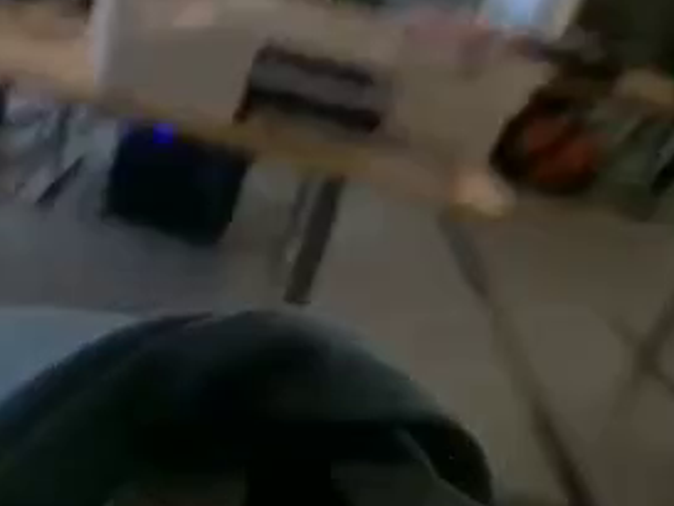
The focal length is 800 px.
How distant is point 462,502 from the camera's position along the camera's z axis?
2.85 inches

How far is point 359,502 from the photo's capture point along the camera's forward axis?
7.2 centimetres

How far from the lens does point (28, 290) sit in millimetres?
2003

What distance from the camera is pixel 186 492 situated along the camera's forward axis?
6.9cm

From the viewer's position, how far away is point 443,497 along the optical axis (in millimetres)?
73

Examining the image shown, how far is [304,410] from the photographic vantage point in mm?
93

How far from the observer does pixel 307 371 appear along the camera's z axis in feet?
0.322
